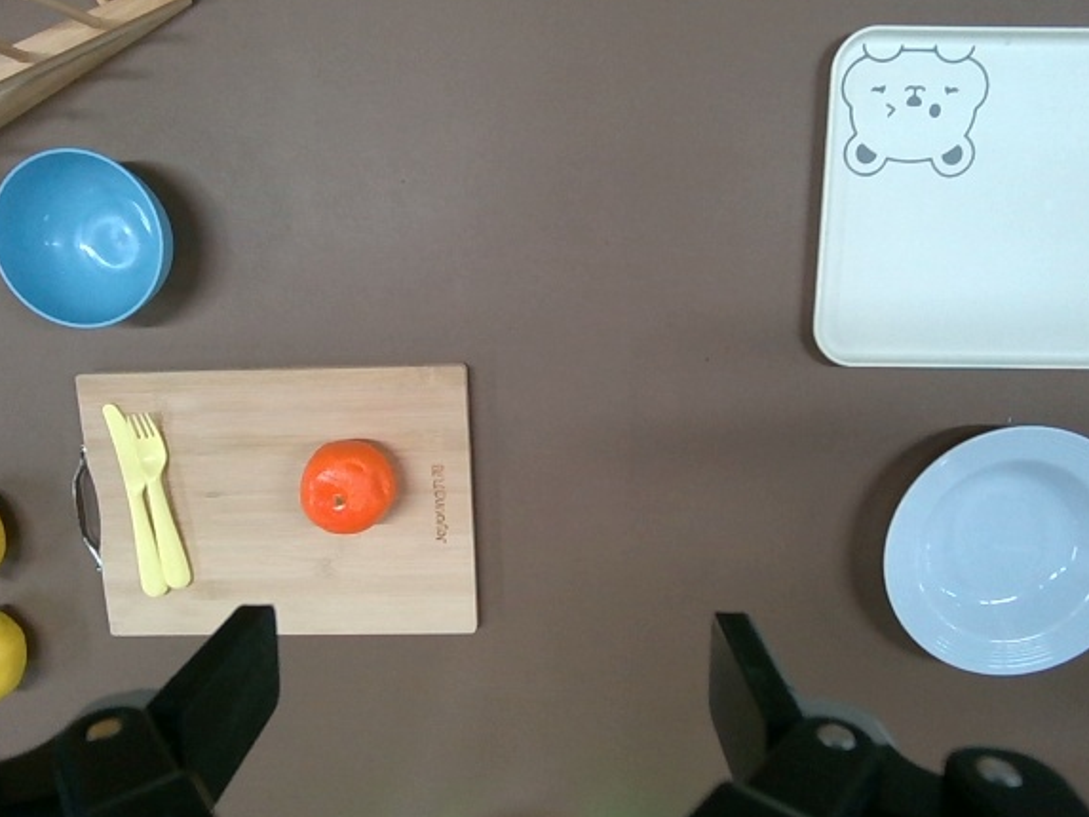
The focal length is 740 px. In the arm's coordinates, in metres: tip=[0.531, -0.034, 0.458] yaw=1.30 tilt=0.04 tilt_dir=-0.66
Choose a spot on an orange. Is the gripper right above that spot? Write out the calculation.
Orange: at (348, 485)
Going straight down, the gripper lands at: (539, 378)
Gap right in the image ≈ -0.149 m
Gap up in the image ≈ -0.073 m
Image right, in the arm's axes = (cos(yaw), sin(yaw)) = (cos(1.30), sin(1.30)) = (0.267, 0.964)
Image up, in the arm's axes = (-sin(yaw), cos(yaw)) = (-0.964, 0.267)
Move = gap right × image right + gap up × image up = -0.149 × (0.267, 0.964) + (-0.073) × (-0.964, 0.267) = (0.031, -0.163) m
Target = tip + move = (0.531, -0.034) + (0.031, -0.163) = (0.562, -0.197) m
Distance to move = √(0.031² + (-0.163)²) = 0.166 m
Lined up (within 0.02 m)? 0.166 ≥ 0.02, so no
